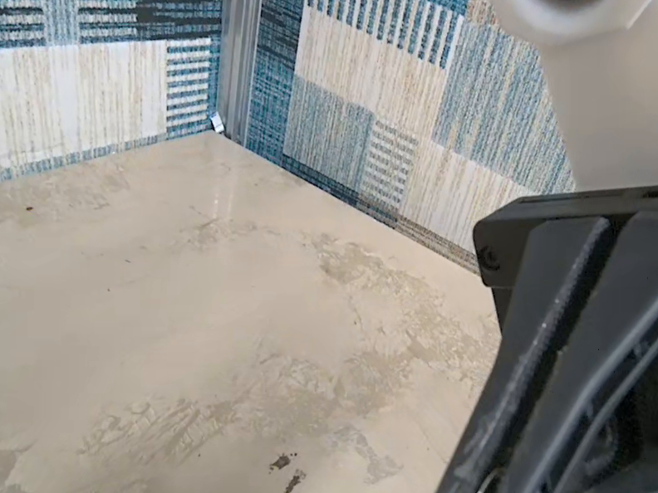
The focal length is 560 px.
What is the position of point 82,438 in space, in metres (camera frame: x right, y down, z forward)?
(-0.152, 0.118, 0.399)

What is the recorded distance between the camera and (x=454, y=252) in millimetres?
725

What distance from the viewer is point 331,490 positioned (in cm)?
38.8

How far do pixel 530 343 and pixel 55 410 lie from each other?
0.389 metres

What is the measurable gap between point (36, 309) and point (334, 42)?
0.440 metres

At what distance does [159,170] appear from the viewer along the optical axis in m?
0.705

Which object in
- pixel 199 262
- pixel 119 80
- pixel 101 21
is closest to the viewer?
pixel 199 262

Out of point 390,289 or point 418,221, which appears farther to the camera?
point 418,221

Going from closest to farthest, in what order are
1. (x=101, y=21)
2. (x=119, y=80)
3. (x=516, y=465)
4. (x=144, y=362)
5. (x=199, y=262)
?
(x=516, y=465) < (x=144, y=362) < (x=199, y=262) < (x=101, y=21) < (x=119, y=80)

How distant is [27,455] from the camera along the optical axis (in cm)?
38.5

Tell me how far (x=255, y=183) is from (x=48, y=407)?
36.9 cm

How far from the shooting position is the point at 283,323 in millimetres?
527

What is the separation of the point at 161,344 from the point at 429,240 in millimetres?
379

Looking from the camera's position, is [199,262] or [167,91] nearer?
[199,262]

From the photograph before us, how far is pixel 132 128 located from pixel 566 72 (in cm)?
69.0

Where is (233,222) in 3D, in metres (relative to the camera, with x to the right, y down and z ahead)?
(-0.096, -0.023, 0.655)

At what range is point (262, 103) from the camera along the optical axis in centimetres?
83.3

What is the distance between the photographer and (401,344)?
53.1 centimetres

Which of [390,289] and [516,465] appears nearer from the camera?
[516,465]

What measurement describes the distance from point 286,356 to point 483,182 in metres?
0.326

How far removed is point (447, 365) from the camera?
0.514 metres

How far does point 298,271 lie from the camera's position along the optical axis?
0.598 meters

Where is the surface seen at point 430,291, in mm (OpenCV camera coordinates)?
(114, 47, 610)
